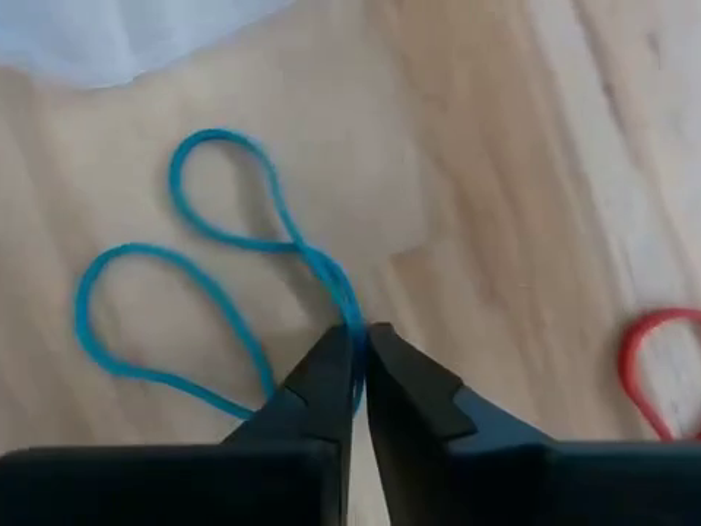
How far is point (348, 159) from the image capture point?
110 millimetres

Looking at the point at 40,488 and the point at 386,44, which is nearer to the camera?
the point at 40,488

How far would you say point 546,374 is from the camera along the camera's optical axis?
0.379 ft

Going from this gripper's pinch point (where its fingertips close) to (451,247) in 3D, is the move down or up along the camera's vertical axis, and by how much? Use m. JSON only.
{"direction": "up", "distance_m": 0.022}

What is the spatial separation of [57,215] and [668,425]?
15.3cm

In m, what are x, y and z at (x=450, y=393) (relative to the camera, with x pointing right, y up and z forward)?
(0.015, -0.019, 0.072)

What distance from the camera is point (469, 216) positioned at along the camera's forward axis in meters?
0.112

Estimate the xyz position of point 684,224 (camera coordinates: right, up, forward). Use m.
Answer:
(0.077, 0.009, 0.115)

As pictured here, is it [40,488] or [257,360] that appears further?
[257,360]

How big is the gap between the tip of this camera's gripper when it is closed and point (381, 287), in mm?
14

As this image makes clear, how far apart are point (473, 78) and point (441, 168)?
0.022 meters

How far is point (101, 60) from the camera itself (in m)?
0.104

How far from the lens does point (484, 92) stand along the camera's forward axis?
11.0 centimetres

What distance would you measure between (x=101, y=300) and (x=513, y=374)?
0.099 metres

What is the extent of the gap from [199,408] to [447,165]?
82 mm

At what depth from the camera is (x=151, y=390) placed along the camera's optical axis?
0.363 feet

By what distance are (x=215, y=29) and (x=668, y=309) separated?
123mm

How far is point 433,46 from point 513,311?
0.064 m

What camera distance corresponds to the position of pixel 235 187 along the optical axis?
0.357ft

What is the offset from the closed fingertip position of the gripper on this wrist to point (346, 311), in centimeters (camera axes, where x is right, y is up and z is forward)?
(-0.4, 0.7, 0.1)

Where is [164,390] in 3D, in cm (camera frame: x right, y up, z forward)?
(-4.5, -3.1, 11.1)

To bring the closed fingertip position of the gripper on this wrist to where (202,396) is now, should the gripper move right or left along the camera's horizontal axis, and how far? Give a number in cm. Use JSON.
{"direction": "left", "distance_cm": 3.8}

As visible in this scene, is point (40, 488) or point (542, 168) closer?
point (40, 488)

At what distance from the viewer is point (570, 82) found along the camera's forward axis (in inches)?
4.37

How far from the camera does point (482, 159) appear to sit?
11.1 cm
